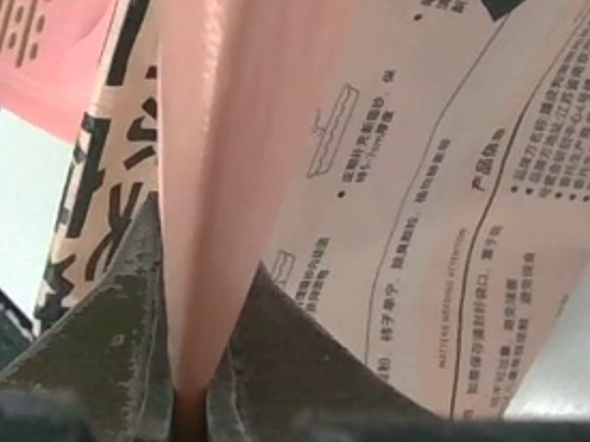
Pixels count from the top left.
> Which would the camera see as farther away: the spot at pixel [31, 155] or the spot at pixel [247, 89]?
spot at pixel [31, 155]
> Find the depth of the spot at pixel [155, 355]. (in centimetres) No need to be exact.
9
> What's the as-the-crow-flies distance from the spot at pixel [155, 355] to the spot at pixel [26, 280]? (in centimetres) No need to be exact.
41
> Depth check: is the spot at pixel [26, 280] in front of the spot at pixel [204, 406] from the camera's point of view? (yes/no)
No.
> depth of the spot at pixel [121, 151]
(in centimetres) No need to be exact.
14
